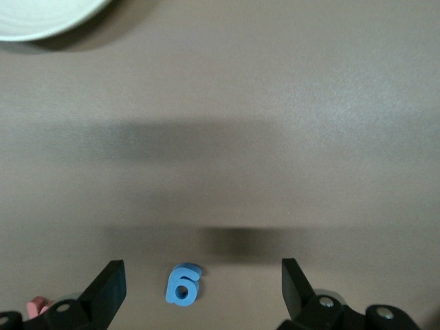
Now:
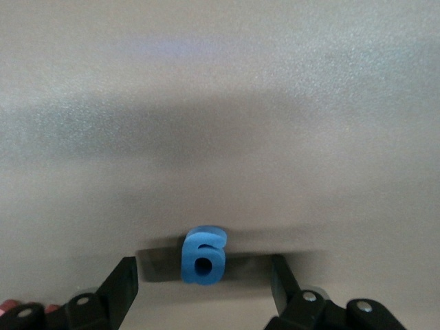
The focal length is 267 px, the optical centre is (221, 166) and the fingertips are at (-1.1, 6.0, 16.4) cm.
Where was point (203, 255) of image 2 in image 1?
[183, 283]
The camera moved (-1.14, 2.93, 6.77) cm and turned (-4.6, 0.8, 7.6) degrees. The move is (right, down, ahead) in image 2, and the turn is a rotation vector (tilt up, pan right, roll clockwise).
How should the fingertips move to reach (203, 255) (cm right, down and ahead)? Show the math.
In image 1: (183, 283)
Lens distortion: small
With the camera's turn undone = (183, 283) rotated by (4.6, -0.8, -7.6) degrees = (194, 263)
Shift in x = 194 − 203 = -9 px, too small to triangulate
Depth by eye ≈ 14.0 cm
Right of the camera = (x − centre x) × depth / focal length = (203 − 221) × 14.0 / 267 = -0.9 cm
Down from the camera = (y − centre y) × depth / focal length = (255 − 166) × 14.0 / 267 = 4.7 cm
From the fingertips = (right, down, depth) − fingertips = (-0.9, 4.7, 14.0) − (-1.1, 6.0, 16.4) = (0.2, -1.3, -2.4) cm
Between the fingers? maybe
